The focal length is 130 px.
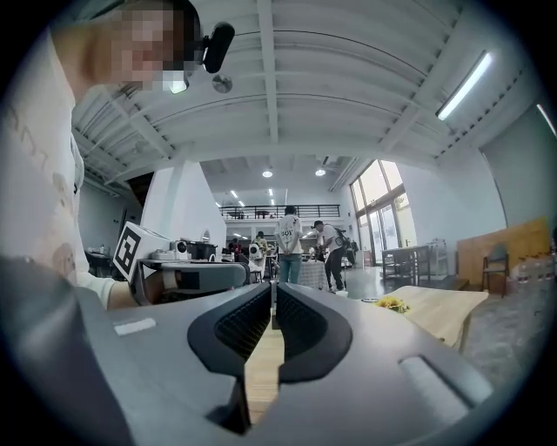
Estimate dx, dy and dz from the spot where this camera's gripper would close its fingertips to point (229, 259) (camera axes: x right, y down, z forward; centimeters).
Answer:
(-164.8, 135.6, 422.5)

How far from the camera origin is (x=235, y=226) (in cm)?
636.4

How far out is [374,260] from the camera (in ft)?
15.163

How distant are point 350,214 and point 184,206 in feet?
21.649

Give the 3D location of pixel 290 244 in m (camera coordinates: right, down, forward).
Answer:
(0.207, 0.391, 1.978)

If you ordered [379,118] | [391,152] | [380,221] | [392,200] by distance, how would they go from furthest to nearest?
[380,221] > [392,200] > [391,152] > [379,118]

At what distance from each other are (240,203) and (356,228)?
19.687 feet

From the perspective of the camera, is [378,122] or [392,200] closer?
[378,122]

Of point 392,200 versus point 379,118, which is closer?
point 379,118

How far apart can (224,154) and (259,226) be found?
4.627 metres

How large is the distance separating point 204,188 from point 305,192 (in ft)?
15.756

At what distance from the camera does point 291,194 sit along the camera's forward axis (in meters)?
6.658

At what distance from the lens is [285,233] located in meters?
2.045

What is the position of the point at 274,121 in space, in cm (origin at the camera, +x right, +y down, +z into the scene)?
(-2.6, -122.9, 143.7)

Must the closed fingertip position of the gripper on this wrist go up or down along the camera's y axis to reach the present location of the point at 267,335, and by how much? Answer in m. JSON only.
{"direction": "down", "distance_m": 0.522}

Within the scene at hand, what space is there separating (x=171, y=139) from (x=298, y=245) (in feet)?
8.994

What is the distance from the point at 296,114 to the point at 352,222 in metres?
5.844

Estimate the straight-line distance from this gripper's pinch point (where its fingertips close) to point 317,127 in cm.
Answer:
220.4

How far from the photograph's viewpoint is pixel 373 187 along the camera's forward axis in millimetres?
4832

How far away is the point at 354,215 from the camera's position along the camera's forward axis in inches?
235.86

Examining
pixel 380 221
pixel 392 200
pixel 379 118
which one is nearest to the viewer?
pixel 379 118

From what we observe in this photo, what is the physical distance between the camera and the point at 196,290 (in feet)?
0.409

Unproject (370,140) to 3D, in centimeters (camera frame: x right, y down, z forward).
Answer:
(161.8, -135.2, 178.6)

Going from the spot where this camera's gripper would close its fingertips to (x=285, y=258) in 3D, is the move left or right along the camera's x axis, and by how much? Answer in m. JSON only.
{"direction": "right", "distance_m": 0.148}

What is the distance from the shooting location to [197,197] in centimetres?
328.6

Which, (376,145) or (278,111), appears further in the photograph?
(376,145)

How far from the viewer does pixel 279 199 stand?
6.645 metres
